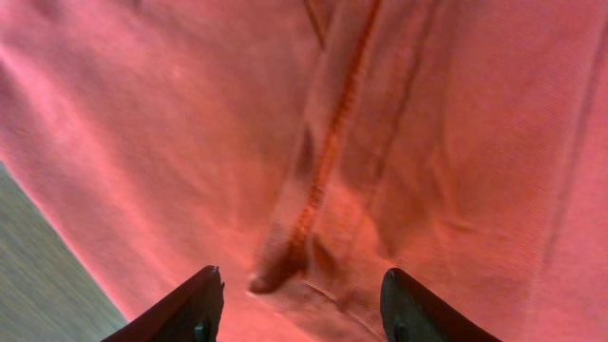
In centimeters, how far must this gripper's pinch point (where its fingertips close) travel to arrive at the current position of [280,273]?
2.1

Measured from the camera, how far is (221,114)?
4.01 inches

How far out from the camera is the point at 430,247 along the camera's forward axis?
0.11 meters

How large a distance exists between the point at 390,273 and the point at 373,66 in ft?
0.21

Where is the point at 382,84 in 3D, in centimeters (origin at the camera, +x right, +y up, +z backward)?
(2.6, 2.7, -9.7)

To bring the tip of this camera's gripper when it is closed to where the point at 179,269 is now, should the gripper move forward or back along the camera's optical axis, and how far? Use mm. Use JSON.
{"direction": "forward", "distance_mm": 21}

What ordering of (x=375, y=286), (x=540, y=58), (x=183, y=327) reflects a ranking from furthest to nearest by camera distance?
(x=375, y=286) → (x=540, y=58) → (x=183, y=327)

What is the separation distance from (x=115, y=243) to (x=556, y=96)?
15.9 cm

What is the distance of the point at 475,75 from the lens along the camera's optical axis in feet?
0.31

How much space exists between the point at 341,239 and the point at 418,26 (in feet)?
0.24

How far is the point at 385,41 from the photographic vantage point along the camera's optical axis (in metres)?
0.09

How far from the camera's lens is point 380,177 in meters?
0.10

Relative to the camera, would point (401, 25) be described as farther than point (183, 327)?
Yes

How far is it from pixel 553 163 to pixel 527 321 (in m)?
0.06

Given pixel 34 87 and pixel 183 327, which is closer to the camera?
pixel 183 327

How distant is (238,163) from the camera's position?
106 mm

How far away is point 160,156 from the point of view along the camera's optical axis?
0.348ft

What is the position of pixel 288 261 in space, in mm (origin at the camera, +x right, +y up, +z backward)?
(-5, -34, -113)

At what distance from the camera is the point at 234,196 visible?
108mm

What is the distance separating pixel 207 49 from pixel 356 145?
0.06 meters

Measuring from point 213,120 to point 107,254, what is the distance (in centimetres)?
6.7

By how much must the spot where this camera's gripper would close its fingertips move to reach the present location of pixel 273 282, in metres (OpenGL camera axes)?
(-0.010, -0.007, -0.020)

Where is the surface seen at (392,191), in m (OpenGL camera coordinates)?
(0.031, -0.007, -0.105)

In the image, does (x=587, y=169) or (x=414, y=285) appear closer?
(x=414, y=285)

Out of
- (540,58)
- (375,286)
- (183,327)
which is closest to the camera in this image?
(183,327)

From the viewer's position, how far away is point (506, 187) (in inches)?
4.06

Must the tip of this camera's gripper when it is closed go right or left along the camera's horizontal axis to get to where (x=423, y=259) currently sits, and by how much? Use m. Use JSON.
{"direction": "right", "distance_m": 0.044}
